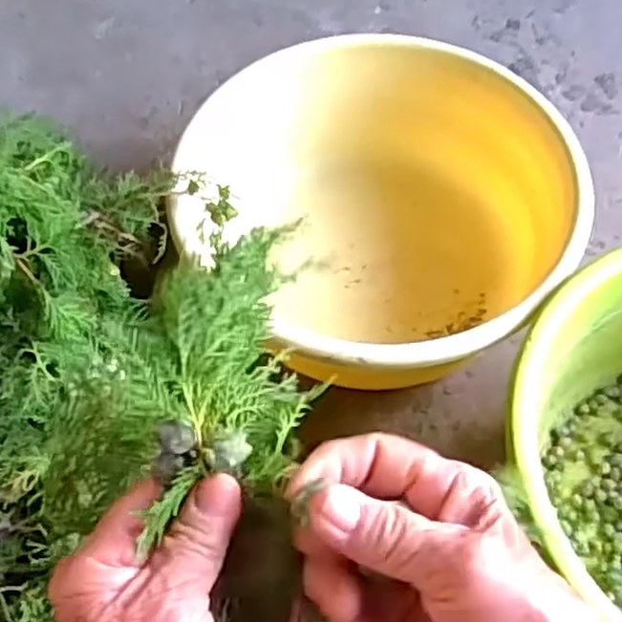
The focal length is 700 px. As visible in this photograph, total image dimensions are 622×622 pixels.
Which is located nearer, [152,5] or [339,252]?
[339,252]

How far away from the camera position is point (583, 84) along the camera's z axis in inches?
42.27

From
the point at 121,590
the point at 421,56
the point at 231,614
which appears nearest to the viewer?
the point at 121,590

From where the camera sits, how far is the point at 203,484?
0.27 metres

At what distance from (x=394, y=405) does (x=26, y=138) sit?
47.9 centimetres

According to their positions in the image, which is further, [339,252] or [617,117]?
[617,117]

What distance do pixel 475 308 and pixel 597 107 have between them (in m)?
0.41

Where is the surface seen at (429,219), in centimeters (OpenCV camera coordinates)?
(15.2, -11.7, 89.4)

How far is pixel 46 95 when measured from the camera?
1.07m

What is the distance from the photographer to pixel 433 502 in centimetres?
25.9

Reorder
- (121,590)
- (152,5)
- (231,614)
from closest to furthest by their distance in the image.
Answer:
1. (121,590)
2. (231,614)
3. (152,5)

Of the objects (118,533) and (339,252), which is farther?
(339,252)

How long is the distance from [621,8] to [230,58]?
25.31 inches

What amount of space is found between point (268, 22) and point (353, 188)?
39.7 centimetres

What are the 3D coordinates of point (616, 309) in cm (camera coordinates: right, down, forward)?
(32.4, -0.2, 72.9)

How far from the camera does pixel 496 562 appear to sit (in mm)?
226

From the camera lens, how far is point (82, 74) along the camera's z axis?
1.10m

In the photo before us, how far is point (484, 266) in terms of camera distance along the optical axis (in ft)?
2.86

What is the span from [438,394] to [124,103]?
0.64 m

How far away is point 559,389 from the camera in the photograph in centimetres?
74.8

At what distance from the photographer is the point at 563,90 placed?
3.517 ft

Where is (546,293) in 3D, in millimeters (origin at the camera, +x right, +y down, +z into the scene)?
(228, -17, 670)

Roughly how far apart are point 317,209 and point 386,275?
12.1cm
